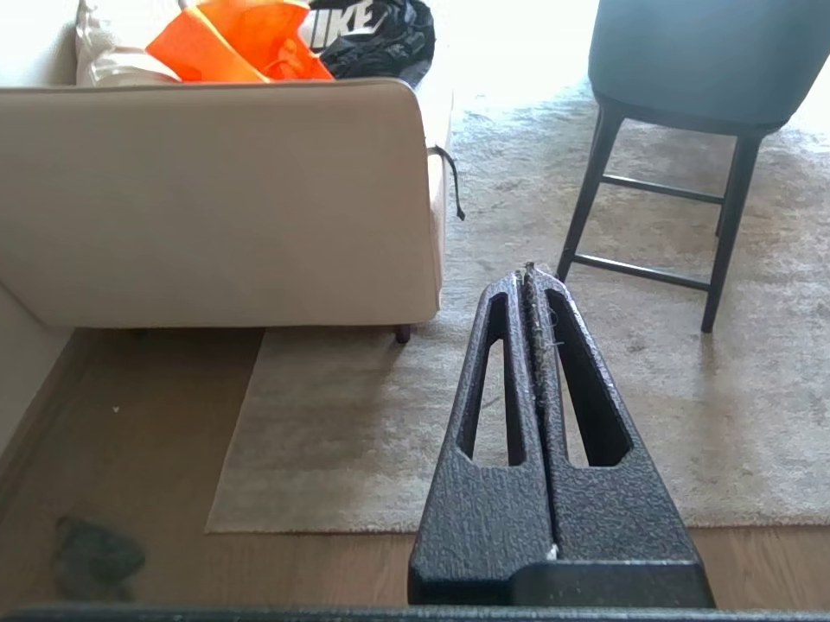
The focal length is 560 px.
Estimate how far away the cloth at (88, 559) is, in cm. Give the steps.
Actual size ≈ 17.0 cm
Opposite edges: (54, 556), (144, 564)
Size in the image = √((144 − 54)² + (564 − 556)²) = 90 px
Distance = focal length × actual size ÷ size in the image = 560 × 17.0 ÷ 90 = 105.8 cm
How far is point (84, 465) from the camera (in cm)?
112.5
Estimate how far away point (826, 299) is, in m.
1.385
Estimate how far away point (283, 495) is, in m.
1.077
